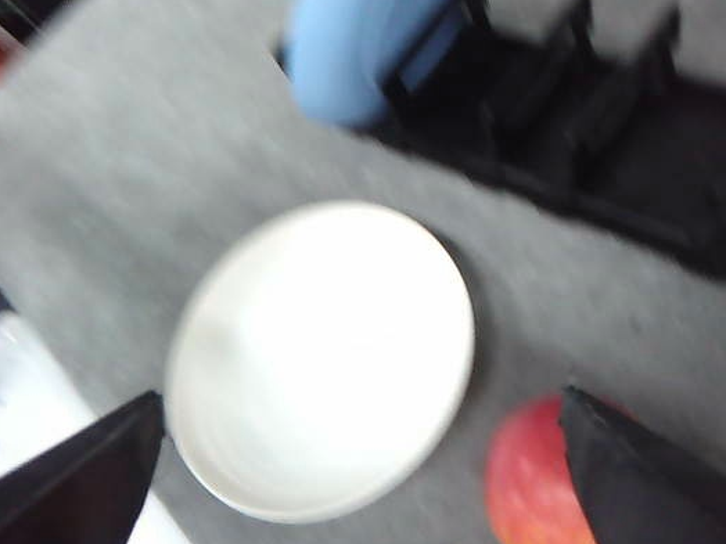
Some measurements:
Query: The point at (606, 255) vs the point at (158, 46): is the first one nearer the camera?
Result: yes
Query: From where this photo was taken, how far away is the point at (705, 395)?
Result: 31.3 cm
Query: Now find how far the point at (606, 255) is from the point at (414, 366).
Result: 12.8 cm
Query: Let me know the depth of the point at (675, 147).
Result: 36.9 cm
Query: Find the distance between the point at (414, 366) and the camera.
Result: 37.3 cm
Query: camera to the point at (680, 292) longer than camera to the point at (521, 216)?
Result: no
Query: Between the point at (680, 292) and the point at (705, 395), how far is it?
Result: 5.6 cm
